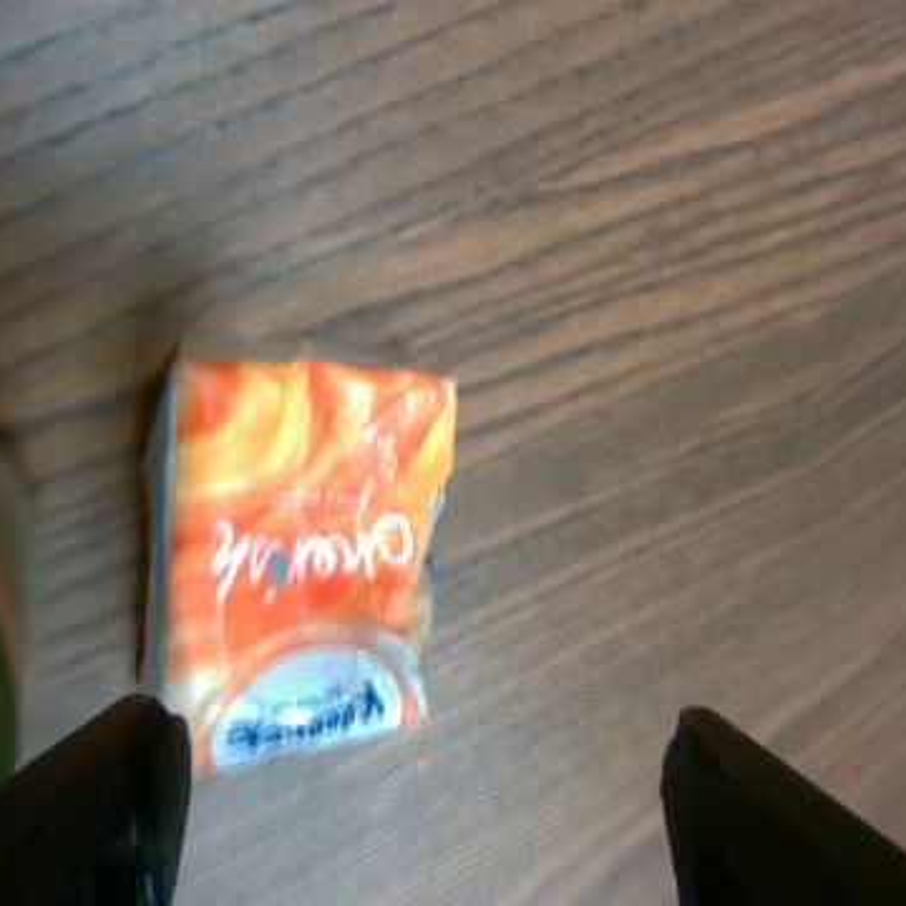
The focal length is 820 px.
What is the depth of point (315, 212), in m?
0.156
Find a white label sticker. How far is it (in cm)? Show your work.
Location: (320, 703)
Endpoints: (220, 719), (397, 683)
Size in the image = √((397 − 220)² + (719 − 683)²) = 181 px
Real size ≈ 3.3 cm
Depth = focal length × real size ÷ size in the image = 820 × 3.3 ÷ 181 = 15.0 cm
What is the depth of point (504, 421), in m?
0.182
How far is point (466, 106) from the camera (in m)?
0.162
